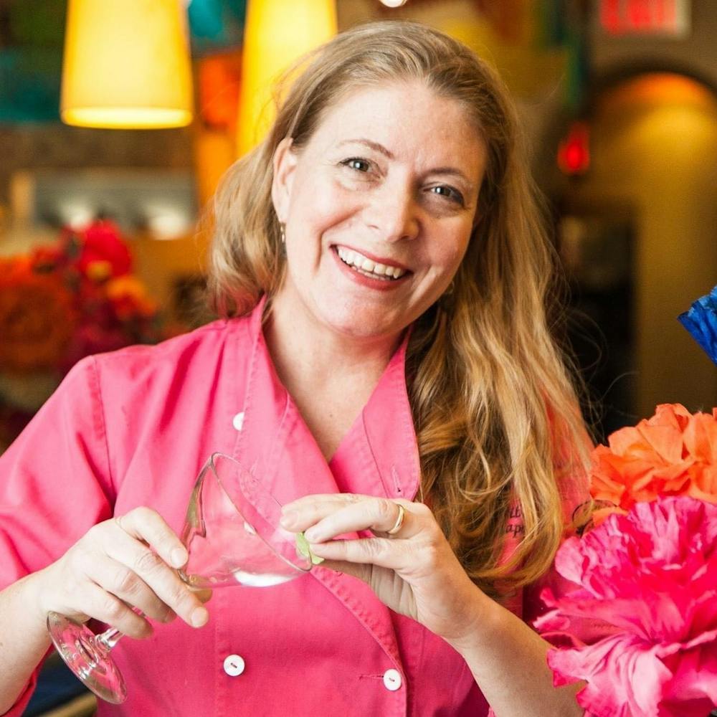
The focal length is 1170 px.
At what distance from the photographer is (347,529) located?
102 centimetres

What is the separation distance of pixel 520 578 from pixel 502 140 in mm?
594

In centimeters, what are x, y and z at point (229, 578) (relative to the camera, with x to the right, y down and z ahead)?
(-11, 19, 102)

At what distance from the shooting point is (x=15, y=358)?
89.7 inches

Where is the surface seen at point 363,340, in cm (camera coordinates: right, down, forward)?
(1, -2, 156)

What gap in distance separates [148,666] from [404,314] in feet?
1.80

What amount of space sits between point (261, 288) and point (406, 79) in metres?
0.39

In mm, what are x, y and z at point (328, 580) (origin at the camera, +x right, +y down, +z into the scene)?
(-37, 271, 1425)

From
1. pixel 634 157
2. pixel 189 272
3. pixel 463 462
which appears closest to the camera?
pixel 463 462

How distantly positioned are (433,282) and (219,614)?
502 millimetres

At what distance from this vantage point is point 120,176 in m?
6.89

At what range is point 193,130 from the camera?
287 inches

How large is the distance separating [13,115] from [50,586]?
4669 millimetres

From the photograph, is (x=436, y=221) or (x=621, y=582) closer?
(x=621, y=582)

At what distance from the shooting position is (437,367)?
166cm

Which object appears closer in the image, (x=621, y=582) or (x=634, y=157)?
(x=621, y=582)

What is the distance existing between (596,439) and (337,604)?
65 centimetres

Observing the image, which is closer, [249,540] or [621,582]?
[621,582]

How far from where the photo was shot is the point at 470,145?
4.97 feet

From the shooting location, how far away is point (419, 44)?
5.02 ft

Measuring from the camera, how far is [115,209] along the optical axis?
6.63 m

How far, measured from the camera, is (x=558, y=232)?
570 cm

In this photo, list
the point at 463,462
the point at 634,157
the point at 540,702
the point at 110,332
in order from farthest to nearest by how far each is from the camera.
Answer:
the point at 634,157 → the point at 110,332 → the point at 463,462 → the point at 540,702
